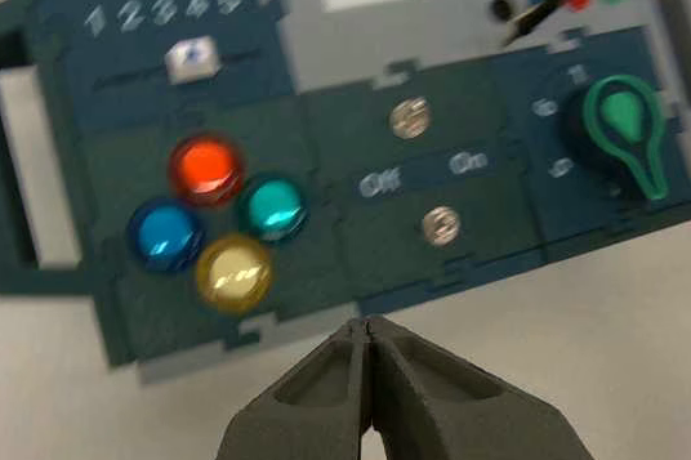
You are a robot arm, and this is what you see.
in the photo, does the red button at (204, 169) have to go down or up to get to the yellow button at (233, 262)?
Down
where is the yellow button at (233, 262) relative to the blue button at (165, 227) in camera left/right, up/down, forward/back terms?
2.7 centimetres to the right, 1.5 centimetres down, 0.6 centimetres forward
Would the blue button at (165, 227) turn out too wide for fingers spreading to 1.7 centimetres? (yes/no)
Yes
With the gripper fingers opening to 5 centimetres, is the yellow button at (233, 262) too wide to fit between them? (yes/no)
No
